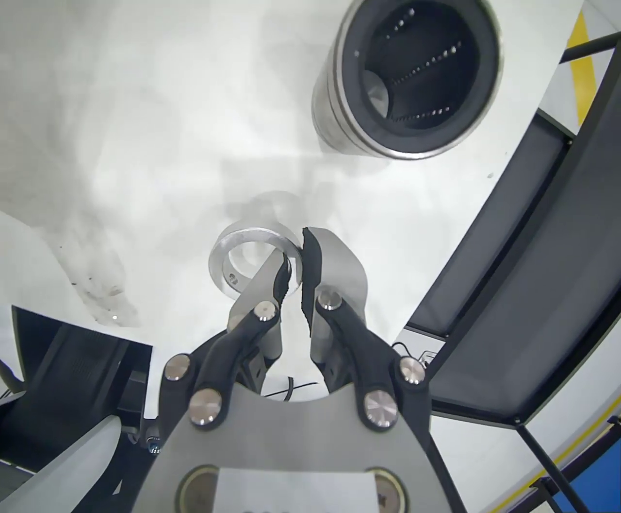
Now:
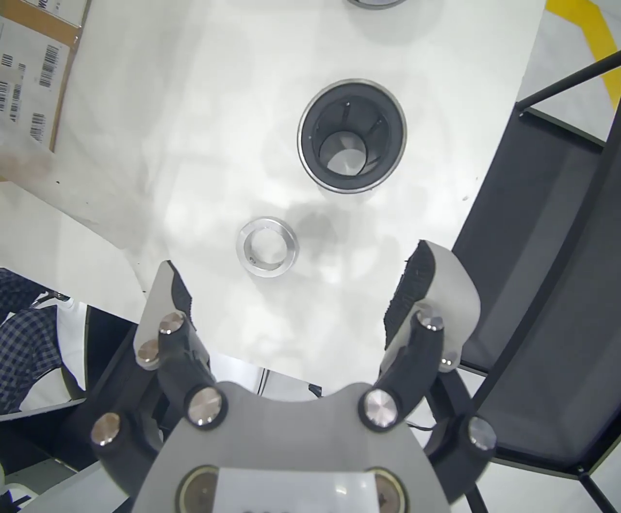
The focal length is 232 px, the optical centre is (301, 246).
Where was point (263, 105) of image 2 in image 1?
[247, 16]
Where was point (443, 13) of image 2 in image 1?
out of view
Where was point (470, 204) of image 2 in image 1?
[495, 182]
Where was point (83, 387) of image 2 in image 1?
[21, 379]
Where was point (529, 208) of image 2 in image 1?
hidden
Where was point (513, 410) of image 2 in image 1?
[467, 372]
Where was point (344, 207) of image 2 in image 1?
[352, 177]
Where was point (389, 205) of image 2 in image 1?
[407, 178]
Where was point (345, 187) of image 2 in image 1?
[400, 150]
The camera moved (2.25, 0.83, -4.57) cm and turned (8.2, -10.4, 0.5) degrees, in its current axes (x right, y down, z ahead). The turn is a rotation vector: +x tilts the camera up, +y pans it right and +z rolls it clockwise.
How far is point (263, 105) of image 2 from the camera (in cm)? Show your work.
Match in image 1: (247, 16)
Lens distortion: too large to triangulate
Depth ≈ 17.2 cm
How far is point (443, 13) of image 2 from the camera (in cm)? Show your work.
Match in image 1: out of view, so can't triangulate
Depth ≈ 13.9 cm
